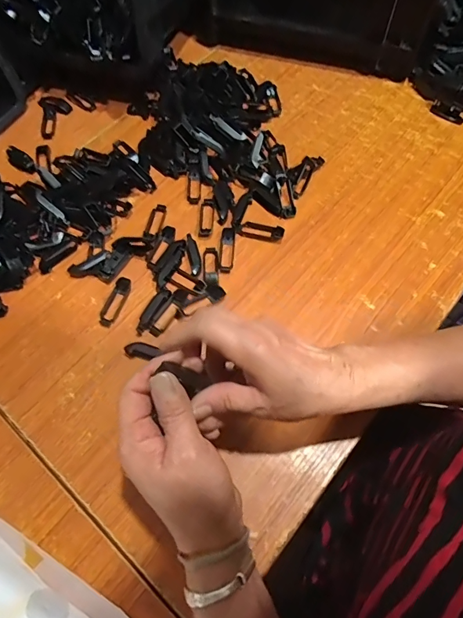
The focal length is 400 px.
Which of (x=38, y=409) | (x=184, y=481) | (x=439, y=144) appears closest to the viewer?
(x=184, y=481)

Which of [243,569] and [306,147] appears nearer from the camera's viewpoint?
[243,569]

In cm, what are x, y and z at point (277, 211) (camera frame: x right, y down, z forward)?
(5.6, -11.9, 48.6)

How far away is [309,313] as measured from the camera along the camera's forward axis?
43.4cm

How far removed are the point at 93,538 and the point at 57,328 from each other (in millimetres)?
210

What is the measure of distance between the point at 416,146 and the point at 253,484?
18.53 inches

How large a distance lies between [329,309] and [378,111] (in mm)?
319

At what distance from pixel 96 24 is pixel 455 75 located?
1.581 ft

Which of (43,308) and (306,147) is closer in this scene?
(43,308)

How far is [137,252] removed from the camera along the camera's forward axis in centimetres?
46.8

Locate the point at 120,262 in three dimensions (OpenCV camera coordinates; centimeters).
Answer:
(-12.6, -5.3, 45.5)

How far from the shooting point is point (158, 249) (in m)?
0.47

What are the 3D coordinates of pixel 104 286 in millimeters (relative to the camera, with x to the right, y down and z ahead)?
(-143, -25, 449)

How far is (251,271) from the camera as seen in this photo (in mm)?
455

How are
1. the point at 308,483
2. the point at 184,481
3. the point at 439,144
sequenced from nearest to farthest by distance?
the point at 184,481 → the point at 308,483 → the point at 439,144

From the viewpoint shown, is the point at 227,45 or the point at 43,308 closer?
the point at 43,308

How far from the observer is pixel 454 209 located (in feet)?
1.58

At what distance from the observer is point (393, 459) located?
1.177ft

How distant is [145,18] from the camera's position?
1.559 ft

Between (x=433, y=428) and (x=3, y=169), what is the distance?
0.58 m

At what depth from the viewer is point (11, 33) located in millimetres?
535

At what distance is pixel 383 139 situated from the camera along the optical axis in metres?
0.54

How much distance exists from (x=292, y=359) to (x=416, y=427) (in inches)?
6.49
